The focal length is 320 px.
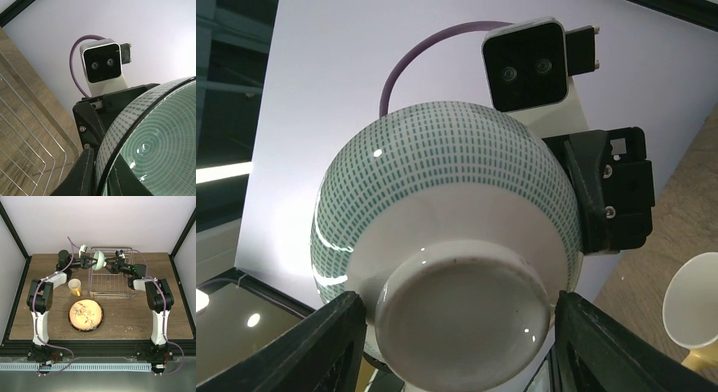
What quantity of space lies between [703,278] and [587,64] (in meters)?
0.233

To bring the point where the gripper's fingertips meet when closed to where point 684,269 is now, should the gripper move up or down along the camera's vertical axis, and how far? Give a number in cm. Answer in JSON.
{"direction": "down", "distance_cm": 3.3}

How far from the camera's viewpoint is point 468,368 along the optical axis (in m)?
0.093

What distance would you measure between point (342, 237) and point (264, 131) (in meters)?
0.924

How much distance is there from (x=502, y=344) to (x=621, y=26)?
70.4cm

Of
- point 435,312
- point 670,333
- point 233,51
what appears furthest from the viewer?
point 233,51

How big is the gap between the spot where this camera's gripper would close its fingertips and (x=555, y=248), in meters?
0.035

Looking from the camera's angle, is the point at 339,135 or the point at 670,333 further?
the point at 339,135

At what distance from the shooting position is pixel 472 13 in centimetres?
66.0

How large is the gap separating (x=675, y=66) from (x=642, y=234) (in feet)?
1.962

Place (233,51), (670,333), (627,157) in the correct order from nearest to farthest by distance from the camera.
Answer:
(627,157) → (670,333) → (233,51)

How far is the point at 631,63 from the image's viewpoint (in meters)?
0.617

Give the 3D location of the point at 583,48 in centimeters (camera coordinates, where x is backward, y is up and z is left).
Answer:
(-16.6, 7.7, -6.7)

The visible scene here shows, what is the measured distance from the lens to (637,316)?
0.504 metres

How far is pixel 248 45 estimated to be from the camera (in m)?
2.446

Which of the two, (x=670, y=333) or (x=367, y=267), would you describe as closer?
(x=367, y=267)

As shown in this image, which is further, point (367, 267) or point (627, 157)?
point (627, 157)

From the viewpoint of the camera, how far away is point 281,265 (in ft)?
3.100

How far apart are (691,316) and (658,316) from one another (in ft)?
0.683

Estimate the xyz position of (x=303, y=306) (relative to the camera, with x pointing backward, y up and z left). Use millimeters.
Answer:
(-945, -331, 453)

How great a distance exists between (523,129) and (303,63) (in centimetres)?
84.2

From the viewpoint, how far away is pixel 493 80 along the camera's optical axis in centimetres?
17.5

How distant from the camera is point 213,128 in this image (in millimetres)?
2447

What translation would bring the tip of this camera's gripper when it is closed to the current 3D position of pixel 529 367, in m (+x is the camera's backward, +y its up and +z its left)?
(-0.740, -0.420, -0.196)

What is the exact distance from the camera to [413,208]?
89 millimetres

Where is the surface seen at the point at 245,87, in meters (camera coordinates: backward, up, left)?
(-2.555, 0.883, 1.705)

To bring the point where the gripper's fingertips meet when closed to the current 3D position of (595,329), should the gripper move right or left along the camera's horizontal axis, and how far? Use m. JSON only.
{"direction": "right", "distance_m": 0.029}
